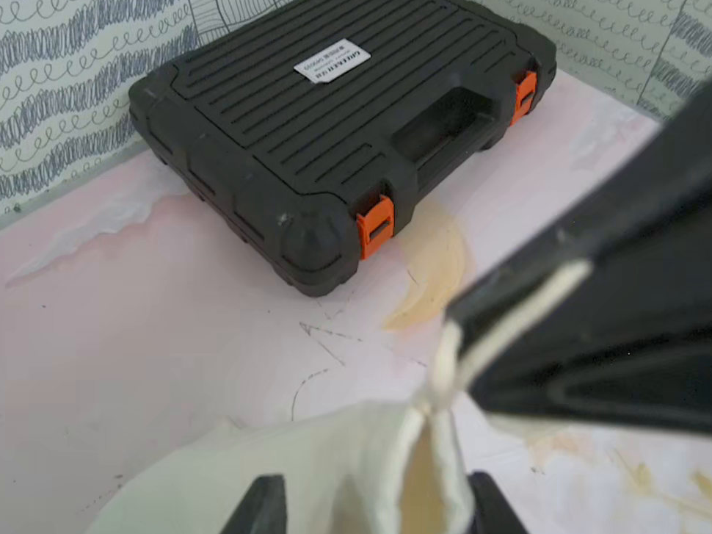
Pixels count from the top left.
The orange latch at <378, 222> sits 31.4 cm from the gripper's fingertips.
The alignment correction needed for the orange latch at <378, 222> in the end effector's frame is 0.6 cm to the right and 9.5 cm down.
